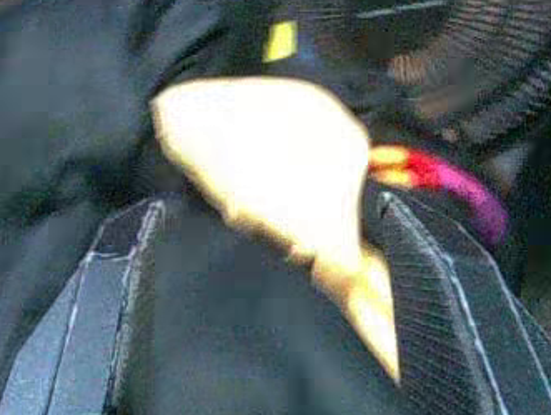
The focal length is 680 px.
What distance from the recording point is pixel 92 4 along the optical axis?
12.30 inches

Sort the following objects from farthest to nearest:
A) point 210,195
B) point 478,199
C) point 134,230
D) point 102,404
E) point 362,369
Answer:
point 478,199, point 210,195, point 362,369, point 134,230, point 102,404

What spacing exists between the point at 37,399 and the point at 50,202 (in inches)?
8.36

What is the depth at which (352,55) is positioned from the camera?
1.656 feet

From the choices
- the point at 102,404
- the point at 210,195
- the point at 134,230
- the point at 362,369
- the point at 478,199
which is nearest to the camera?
the point at 102,404

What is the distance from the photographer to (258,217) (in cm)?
24.4

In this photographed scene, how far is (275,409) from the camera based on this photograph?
0.633 feet

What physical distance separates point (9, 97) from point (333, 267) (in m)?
0.17

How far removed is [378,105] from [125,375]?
280 mm

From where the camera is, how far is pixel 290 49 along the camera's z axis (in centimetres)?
36.1

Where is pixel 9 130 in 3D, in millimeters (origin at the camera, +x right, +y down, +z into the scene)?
(-116, -33, 283)

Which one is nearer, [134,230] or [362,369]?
[134,230]

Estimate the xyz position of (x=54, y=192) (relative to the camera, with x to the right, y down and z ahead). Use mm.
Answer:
(-91, -6, 270)

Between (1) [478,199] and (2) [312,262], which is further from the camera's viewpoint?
(1) [478,199]

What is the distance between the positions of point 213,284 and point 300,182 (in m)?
0.05

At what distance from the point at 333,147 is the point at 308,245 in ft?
0.16

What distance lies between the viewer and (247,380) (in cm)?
19.7

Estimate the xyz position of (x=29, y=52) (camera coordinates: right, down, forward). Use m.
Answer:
(-0.115, -0.072, 0.301)

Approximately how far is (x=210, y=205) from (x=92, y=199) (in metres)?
0.05

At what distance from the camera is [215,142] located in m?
0.26

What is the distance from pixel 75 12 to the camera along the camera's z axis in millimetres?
311

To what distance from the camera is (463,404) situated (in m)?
0.08

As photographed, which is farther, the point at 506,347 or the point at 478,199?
the point at 478,199
